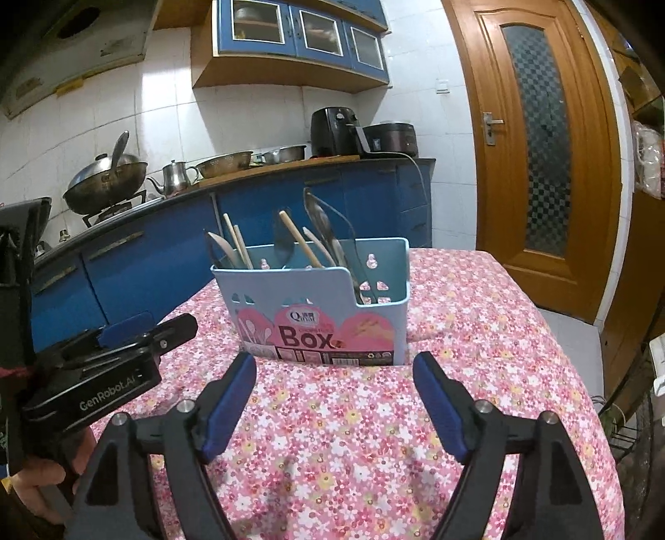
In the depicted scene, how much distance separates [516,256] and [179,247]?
1505mm

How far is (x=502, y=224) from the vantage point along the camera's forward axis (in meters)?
1.118

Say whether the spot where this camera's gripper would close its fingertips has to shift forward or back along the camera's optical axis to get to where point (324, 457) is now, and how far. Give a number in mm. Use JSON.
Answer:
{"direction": "forward", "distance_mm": 28}

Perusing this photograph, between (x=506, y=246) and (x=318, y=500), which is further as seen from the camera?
(x=506, y=246)

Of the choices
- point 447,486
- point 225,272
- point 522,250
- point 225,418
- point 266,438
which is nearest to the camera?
point 225,418

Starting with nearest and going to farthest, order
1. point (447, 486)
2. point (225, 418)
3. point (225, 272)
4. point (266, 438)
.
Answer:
1. point (225, 418)
2. point (447, 486)
3. point (266, 438)
4. point (225, 272)

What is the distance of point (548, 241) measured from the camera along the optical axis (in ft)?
3.179

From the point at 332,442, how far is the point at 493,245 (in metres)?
1.411

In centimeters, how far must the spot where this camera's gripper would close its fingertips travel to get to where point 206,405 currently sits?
7.2

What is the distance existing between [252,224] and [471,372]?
25.59 inches

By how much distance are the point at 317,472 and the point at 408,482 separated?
0.209ft

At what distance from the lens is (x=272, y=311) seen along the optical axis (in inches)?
9.29

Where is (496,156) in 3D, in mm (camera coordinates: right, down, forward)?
(835, -679, 974)

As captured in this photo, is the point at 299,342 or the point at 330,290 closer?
the point at 330,290

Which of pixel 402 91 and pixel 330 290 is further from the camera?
pixel 402 91

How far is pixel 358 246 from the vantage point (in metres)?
0.250

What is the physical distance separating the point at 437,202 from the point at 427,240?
0.811 ft

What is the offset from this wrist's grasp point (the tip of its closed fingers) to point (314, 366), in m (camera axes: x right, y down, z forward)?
(-0.020, 0.042, 0.121)

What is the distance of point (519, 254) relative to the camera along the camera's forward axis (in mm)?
1110

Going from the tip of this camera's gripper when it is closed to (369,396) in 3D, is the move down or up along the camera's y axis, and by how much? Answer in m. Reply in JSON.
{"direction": "down", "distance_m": 0.056}

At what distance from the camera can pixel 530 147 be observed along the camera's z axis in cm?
82.9

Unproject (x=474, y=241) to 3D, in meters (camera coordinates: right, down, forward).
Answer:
(0.835, -0.285, 1.328)

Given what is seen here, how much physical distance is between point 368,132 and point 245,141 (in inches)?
26.03

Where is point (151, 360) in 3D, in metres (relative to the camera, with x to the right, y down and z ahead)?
(-0.089, 0.035, 0.098)

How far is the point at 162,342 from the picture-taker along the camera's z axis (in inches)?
5.13

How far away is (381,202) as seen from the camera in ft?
3.497

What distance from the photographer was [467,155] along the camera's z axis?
1.129m
